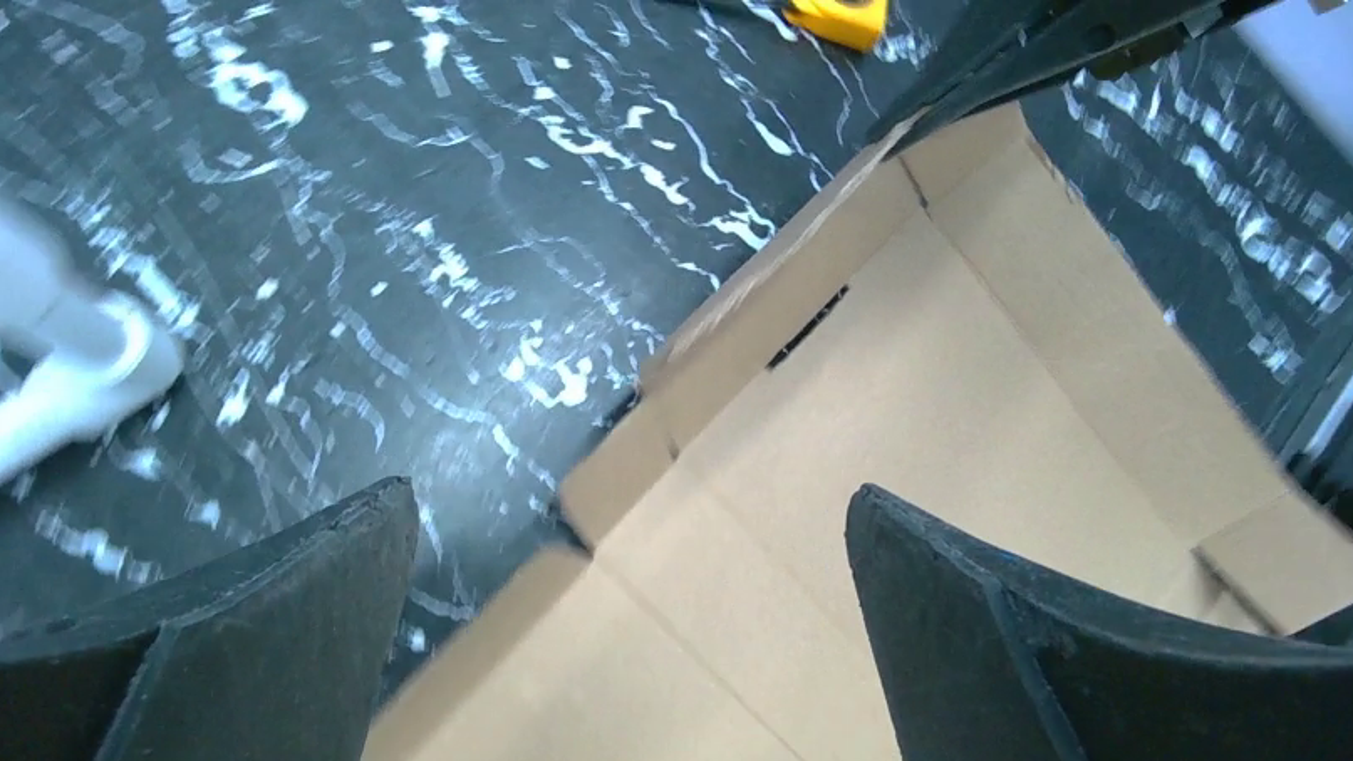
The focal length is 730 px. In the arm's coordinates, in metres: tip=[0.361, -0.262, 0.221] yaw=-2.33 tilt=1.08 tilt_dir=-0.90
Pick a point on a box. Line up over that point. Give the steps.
Box: at (991, 386)
Where the gripper would land: (528, 525)
Gap right in the image: about 0.258 m
Gap up in the image: about 0.080 m
Image right, in the arm's axes = (cos(yaw), sin(yaw)) = (cos(-2.33), sin(-2.33)) = (-0.688, -0.725)
Image up, in the arm's axes = (-sin(yaw), cos(yaw)) = (0.725, -0.688)
Move = gap right * image right + gap up * image up = 0.258 * (-0.688, -0.725) + 0.080 * (0.725, -0.688) = (-0.120, -0.242) m
Goal = tip + move = (0.361, -0.262) + (-0.120, -0.242) = (0.241, -0.504) m
Length of the move = sqrt((-0.120)^2 + (-0.242)^2) = 0.270 m
Lined up already (within 0.02 m)? 0.270 >= 0.02, so no
